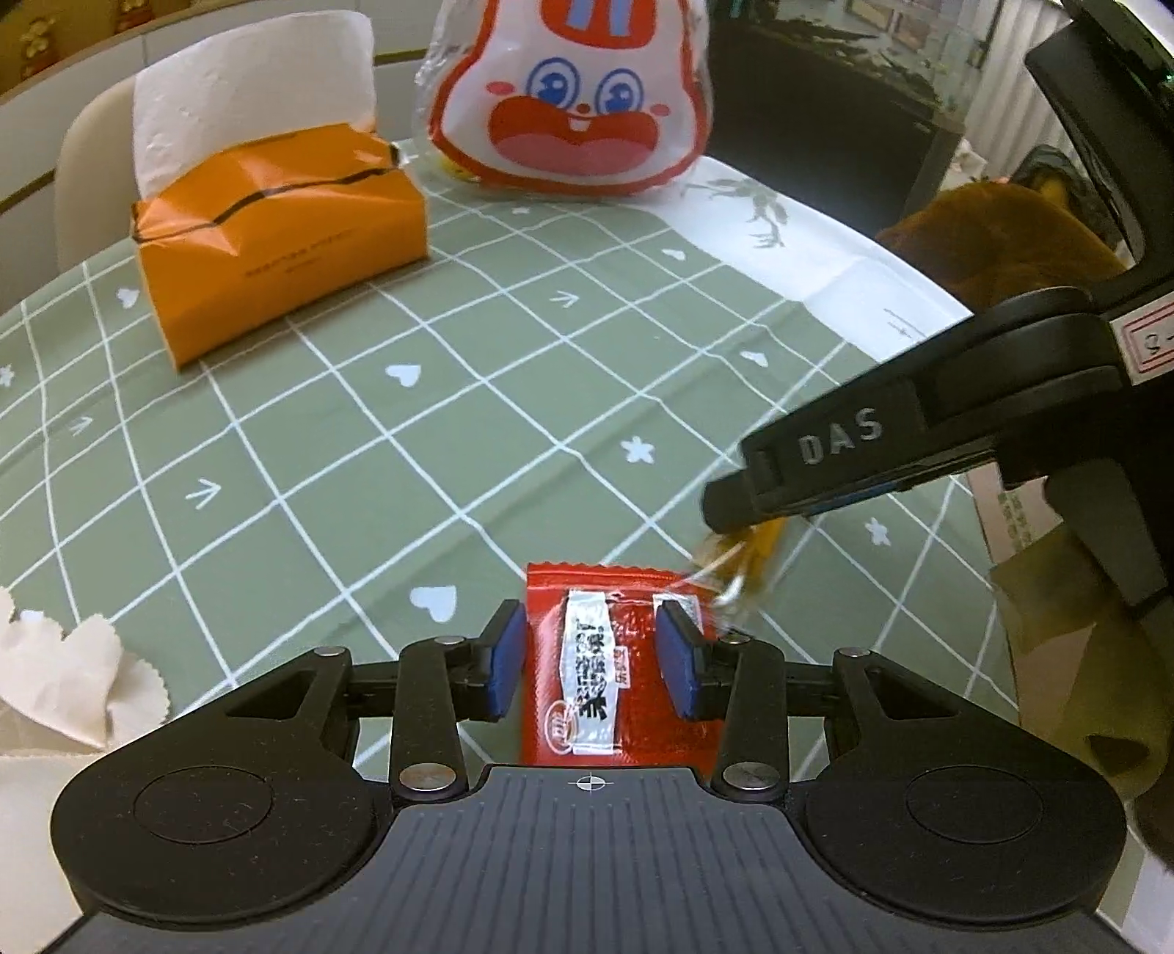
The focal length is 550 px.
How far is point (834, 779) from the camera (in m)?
0.056
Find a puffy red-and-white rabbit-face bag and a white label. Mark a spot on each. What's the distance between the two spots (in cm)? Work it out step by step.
Puffy red-and-white rabbit-face bag: at (573, 111), depth ≈ 30.2 cm
White label: at (608, 676), depth ≈ 13.5 cm
Difference in the image plane ≈ 29.5 cm
Depth difference = 30.2 − 13.5 = 16.7 cm
Total distance = √(difference in the image plane² + depth difference²) = √(29.5² + 16.7²) = 33.9 cm
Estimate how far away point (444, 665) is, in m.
0.090
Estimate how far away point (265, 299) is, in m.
0.219
